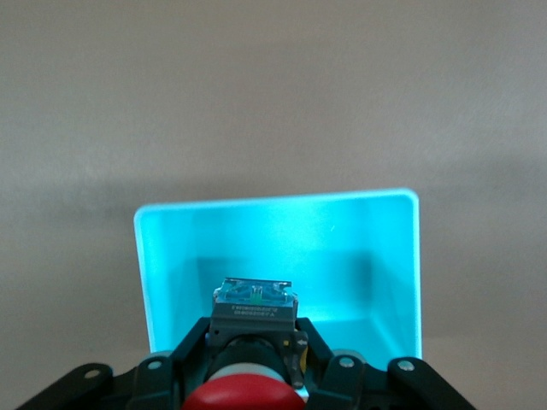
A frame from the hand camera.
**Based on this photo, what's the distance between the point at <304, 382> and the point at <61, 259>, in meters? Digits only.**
0.226

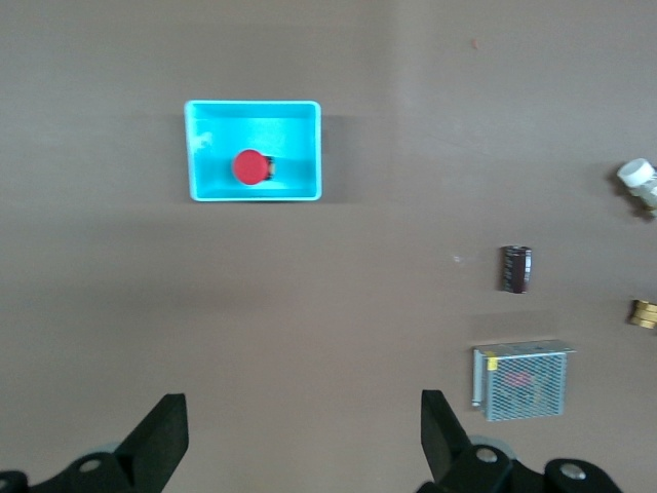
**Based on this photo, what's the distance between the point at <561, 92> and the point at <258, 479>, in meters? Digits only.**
0.692

